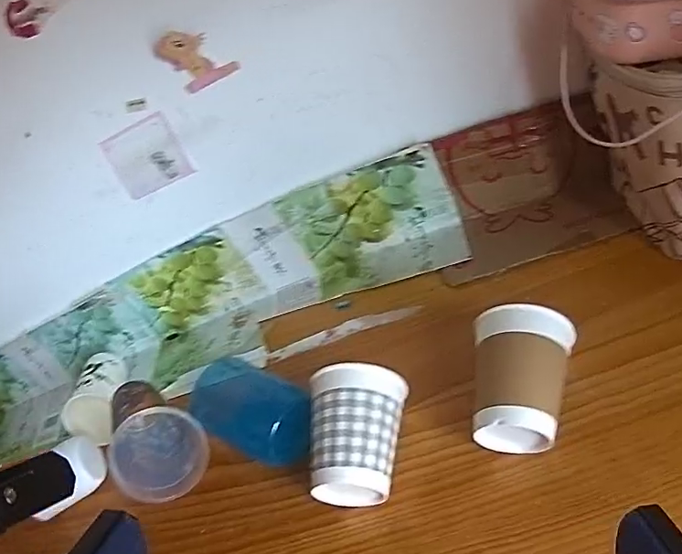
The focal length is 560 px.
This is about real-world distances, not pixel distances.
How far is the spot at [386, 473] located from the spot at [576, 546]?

About 137 millimetres.

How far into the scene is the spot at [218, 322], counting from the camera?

Close to 626 millimetres.

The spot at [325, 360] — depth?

Depth: 511 millimetres.

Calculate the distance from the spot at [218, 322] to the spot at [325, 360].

Looks like 172 millimetres.

